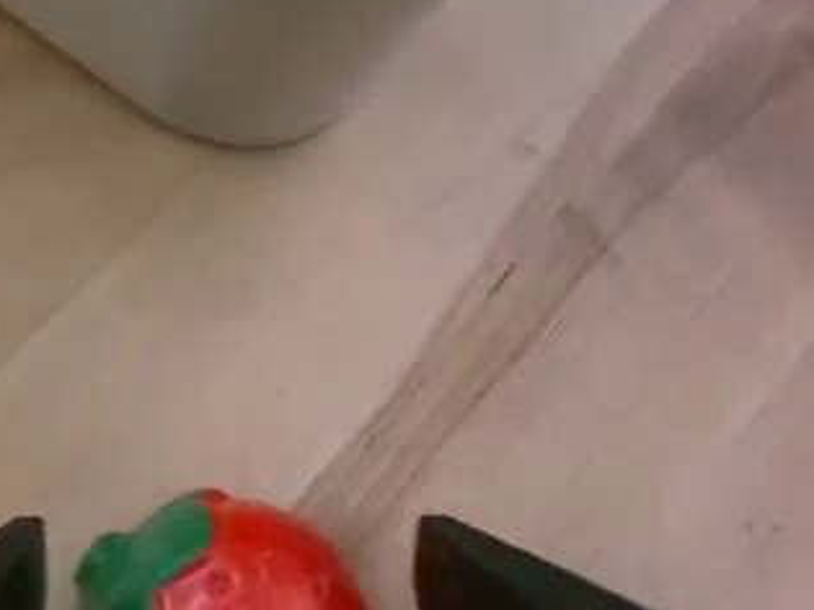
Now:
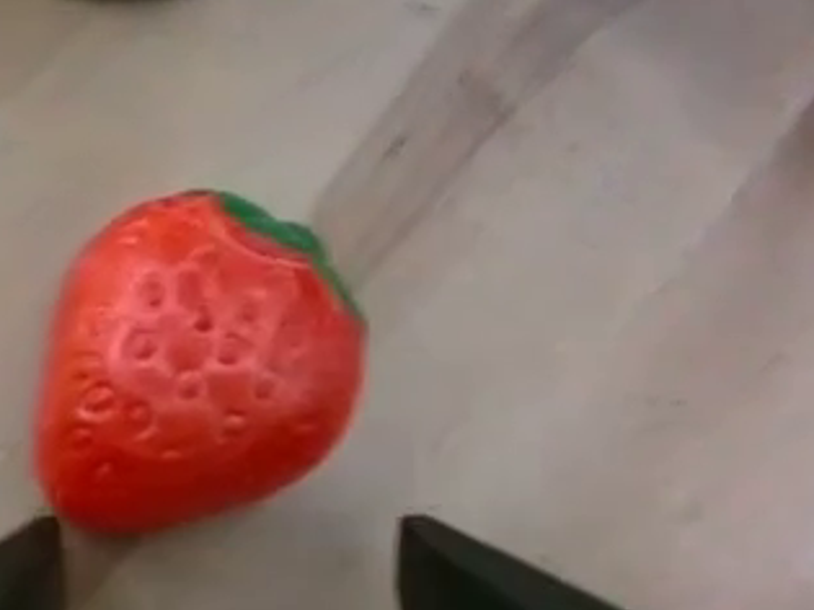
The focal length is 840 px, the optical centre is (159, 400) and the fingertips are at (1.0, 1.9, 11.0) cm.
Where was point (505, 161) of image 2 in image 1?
[604, 292]
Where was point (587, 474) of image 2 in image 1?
[687, 598]
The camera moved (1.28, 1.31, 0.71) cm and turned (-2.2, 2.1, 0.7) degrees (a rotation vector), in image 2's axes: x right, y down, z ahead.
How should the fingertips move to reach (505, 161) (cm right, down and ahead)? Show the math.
Match in image 1: (604, 292)
Lens distortion: small
With the camera's turn undone = (604, 292) rotated by (2.2, -2.1, -0.7) degrees = (566, 256)
Parallax in y = 256 - 161 = 95 px
Pixels from centre = 256 - 400 = -144 px
Depth = (focal length · move down - pixels from centre · move ahead) / parallax = (840 · 1.31 - (-144) · 0.71) / 95 = (1100.4 - (-102.24)) / 95 = 1202.64 / 95 = 12.7 cm
Right of the camera = (x - centre x) · depth / focal length = (505 - 159) · 12.7 / 840 = 5.2 cm
Down from the camera = (y - centre y) · depth / focal length = (161 - 400) · 12.7 / 840 = -3.6 cm
Offset = (right, down, depth) - fingertips = (5.2, -3.6, 12.7) - (1.0, 1.9, 11.0) = (4.2, -5.5, 1.7) cm
Between the fingers? no
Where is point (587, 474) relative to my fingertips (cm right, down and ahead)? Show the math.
Match in image 1: (687, 598)
Lens distortion: small
With the camera's turn undone = (687, 598) rotated by (2.2, -2.1, -0.7) degrees = (643, 554)
Parallax in y = 554 - 474 = 80 px
Pixels from centre = 554 - 400 = 154 px
Depth = (focal length · move down - pixels from centre · move ahead) / parallax = (840 · 1.31 - 154 · 0.71) / 80 = (1100.4 - 109.34) / 80 = 991.06 / 80 = 12.4 cm
Right of the camera = (x - centre x) · depth / focal length = (587 - 159) · 12.4 / 840 = 6.3 cm
Down from the camera = (y - centre y) · depth / focal length = (474 - 400) · 12.4 / 840 = 1.1 cm
Offset = (right, down, depth) - fingertips = (6.3, 1.1, 12.4) - (1.0, 1.9, 11.0) = (5.3, -0.8, 1.4) cm
Between the fingers? no
